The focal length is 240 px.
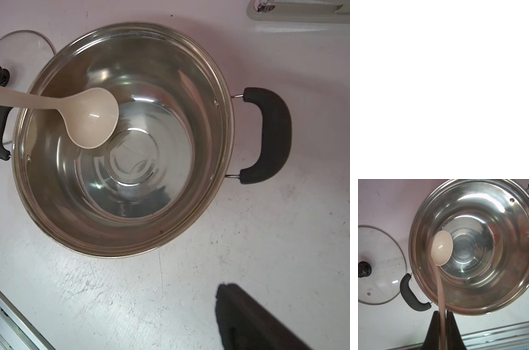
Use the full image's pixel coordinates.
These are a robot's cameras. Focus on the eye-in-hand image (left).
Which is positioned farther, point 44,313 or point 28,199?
point 44,313

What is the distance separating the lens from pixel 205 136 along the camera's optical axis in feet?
1.009

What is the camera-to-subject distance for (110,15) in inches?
16.91

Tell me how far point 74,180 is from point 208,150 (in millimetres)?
209

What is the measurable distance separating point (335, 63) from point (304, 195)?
17.0cm

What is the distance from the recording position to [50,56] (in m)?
0.423

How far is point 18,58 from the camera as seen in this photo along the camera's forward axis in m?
0.431

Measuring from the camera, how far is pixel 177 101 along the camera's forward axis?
0.347 m

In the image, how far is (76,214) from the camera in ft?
1.013

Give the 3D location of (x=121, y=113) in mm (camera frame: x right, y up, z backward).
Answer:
(-88, 95, -383)

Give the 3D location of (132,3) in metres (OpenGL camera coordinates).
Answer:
(-0.078, 0.300, -0.431)

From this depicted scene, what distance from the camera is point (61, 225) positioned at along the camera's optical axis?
0.269 meters

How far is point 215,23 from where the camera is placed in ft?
1.336

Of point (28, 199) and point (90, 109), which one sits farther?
point (90, 109)

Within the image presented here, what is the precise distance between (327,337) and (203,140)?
0.235 metres

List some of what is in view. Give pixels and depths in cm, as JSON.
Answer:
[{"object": "table", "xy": [330, 225], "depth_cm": 34.4}]

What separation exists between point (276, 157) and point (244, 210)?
120 millimetres

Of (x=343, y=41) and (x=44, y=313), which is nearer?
(x=44, y=313)
